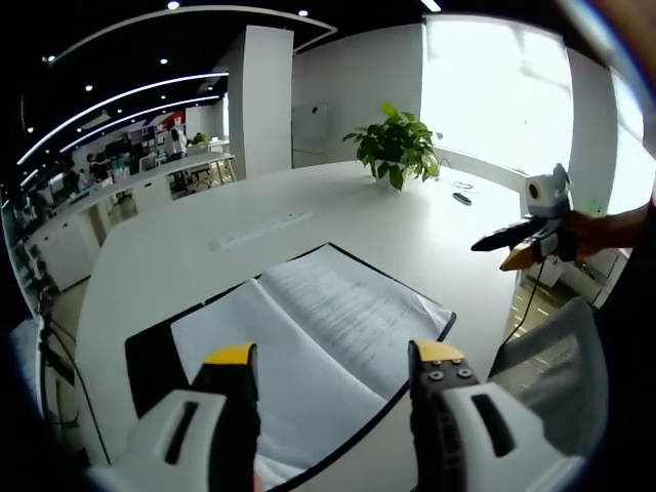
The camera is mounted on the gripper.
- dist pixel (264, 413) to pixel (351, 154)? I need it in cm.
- Roughly 314.0 centimeters.
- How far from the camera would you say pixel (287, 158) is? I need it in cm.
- The depth is 299.8 centimeters.
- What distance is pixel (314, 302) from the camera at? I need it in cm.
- 32.8 centimeters or so.
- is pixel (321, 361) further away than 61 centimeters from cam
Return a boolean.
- false
